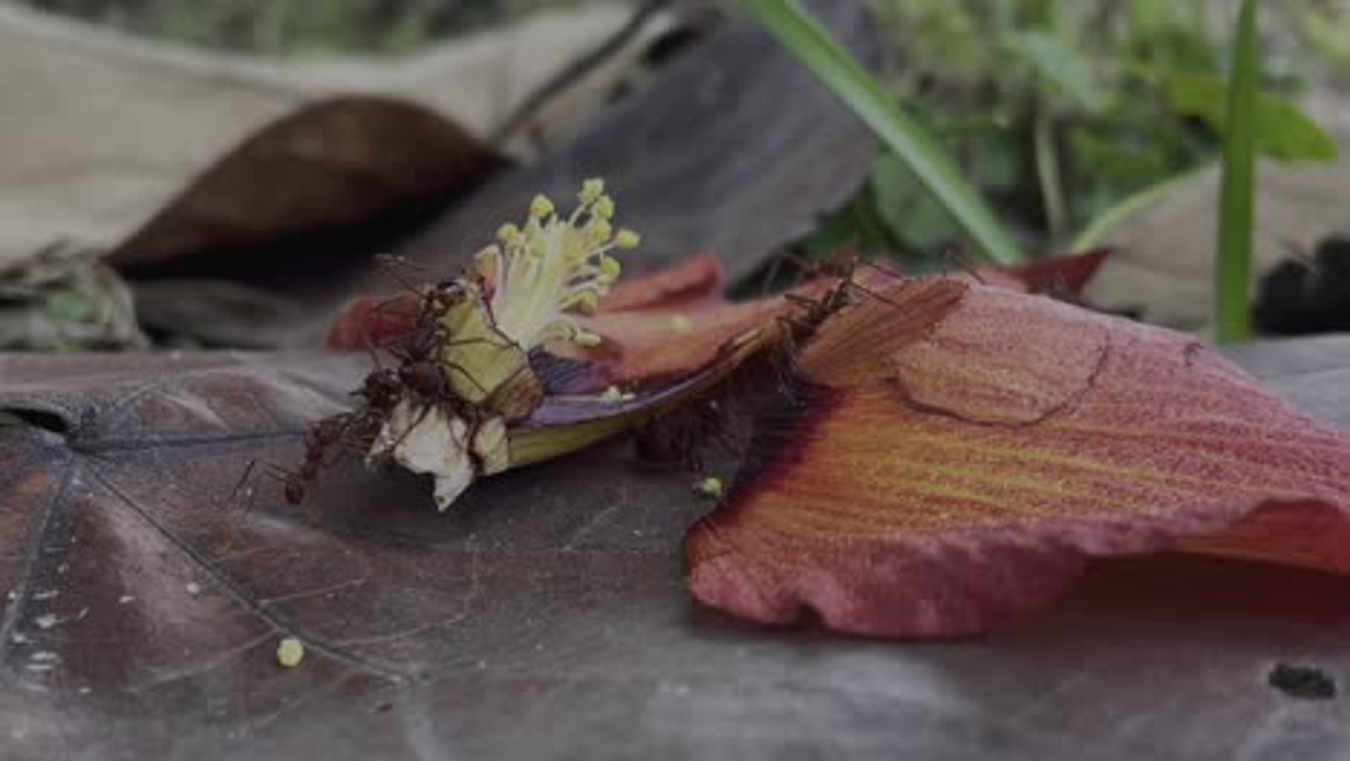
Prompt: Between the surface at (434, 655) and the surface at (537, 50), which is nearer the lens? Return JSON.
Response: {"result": "surface at (434, 655)"}

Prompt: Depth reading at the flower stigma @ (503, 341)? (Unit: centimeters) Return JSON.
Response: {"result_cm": 17.3}

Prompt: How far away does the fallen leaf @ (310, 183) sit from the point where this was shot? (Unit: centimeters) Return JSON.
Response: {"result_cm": 29.6}

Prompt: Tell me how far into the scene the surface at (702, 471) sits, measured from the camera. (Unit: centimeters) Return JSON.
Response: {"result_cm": 17.9}

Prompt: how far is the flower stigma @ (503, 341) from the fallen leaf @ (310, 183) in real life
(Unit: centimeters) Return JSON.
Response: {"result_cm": 12.8}

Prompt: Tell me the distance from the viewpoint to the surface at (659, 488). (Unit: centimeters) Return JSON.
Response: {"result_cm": 17.6}

